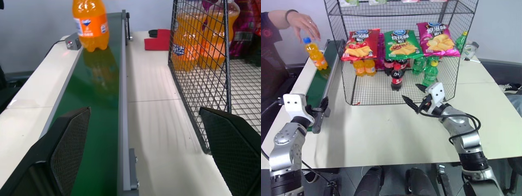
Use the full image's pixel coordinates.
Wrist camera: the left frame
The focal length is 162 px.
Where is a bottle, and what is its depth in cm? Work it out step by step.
Position in the image: (90, 24)
Edge pixels: (77, 26), (107, 21)
Span in the image = √((107 - 77)² + (26 - 21)²) = 30 px
True span ≈ 6.3 cm
Depth = focal length × true span / span in the image = 162 × 6.3 / 30 = 34.0 cm
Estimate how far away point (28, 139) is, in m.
0.275
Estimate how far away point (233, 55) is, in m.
0.418
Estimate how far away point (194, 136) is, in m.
0.251
